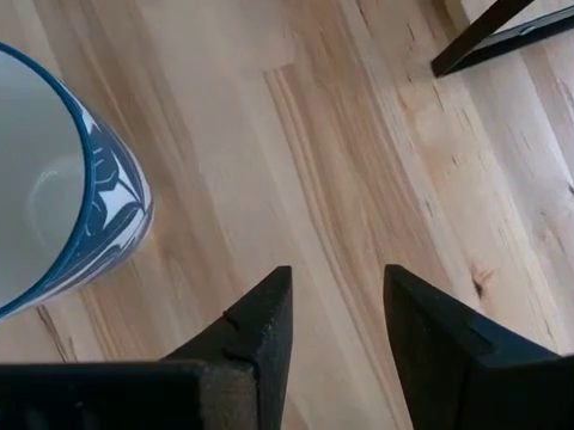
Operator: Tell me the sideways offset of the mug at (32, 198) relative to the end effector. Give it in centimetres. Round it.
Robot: left: 15 centimetres
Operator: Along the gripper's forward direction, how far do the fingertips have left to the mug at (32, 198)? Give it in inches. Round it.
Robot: 4 inches
